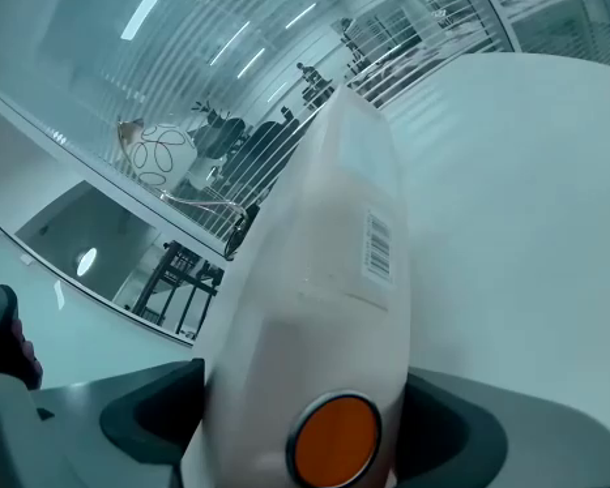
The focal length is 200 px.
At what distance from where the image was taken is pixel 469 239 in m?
0.120

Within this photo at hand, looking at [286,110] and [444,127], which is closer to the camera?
[444,127]

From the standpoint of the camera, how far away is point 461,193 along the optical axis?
0.144m

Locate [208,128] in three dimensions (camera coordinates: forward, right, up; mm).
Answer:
(425, -231, 292)

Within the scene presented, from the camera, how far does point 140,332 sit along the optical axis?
35.65 inches

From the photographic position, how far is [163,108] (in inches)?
15.03

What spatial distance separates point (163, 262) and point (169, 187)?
5.535 ft

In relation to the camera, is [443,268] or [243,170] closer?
[443,268]

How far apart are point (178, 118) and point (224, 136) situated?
0.431 ft

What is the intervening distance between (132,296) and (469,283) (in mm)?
5414

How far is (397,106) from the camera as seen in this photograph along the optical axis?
355 mm

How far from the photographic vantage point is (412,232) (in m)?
0.164

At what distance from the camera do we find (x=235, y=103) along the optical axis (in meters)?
0.402

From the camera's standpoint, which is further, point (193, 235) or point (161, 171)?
point (193, 235)

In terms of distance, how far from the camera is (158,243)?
13.666 feet

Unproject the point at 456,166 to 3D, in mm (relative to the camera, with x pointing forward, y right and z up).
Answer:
(164, 146, 78)

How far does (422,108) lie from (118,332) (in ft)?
5.221

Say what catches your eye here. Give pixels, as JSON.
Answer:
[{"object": "orange disc", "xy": [336, 444]}, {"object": "board", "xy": [324, 260]}]
